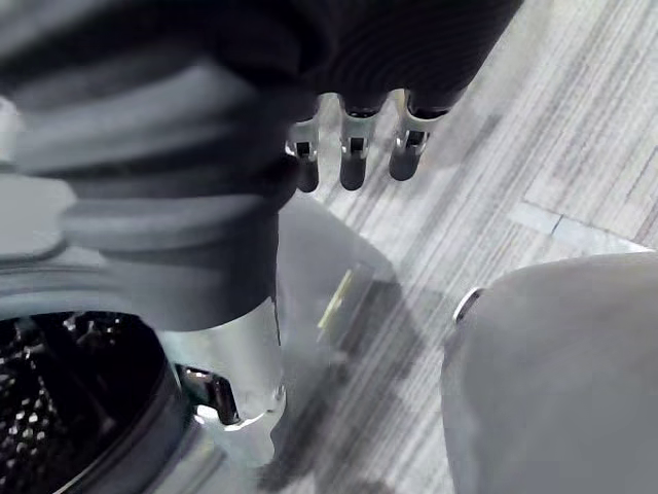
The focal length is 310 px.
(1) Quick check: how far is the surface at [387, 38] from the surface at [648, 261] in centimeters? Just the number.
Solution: 19.2
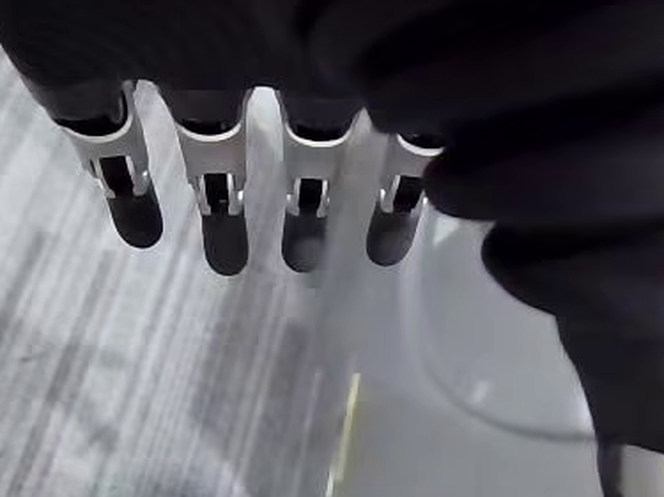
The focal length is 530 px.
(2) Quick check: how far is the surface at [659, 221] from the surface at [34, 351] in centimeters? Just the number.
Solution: 57.5
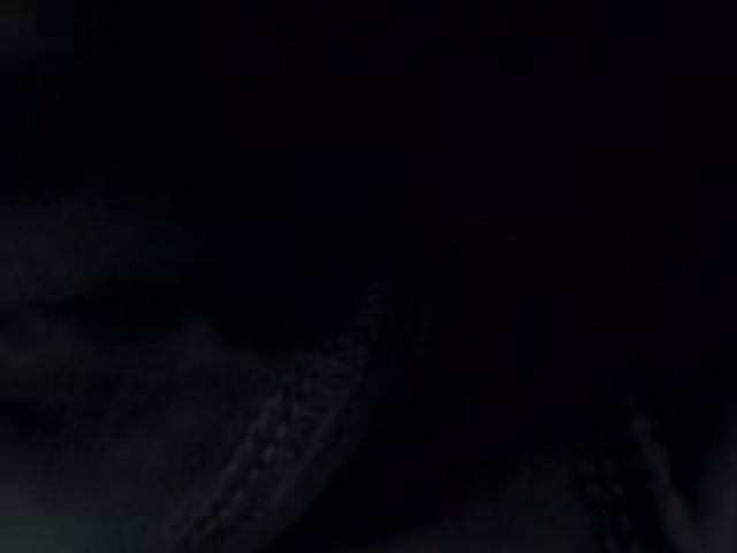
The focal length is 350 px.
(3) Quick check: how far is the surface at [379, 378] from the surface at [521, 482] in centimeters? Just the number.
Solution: 3.3
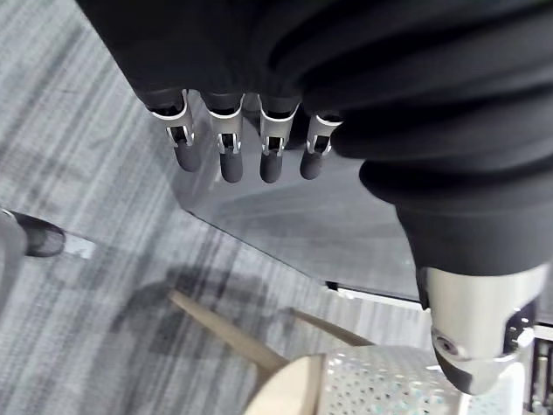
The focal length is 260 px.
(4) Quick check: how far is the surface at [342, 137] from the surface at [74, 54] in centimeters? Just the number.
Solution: 69.1
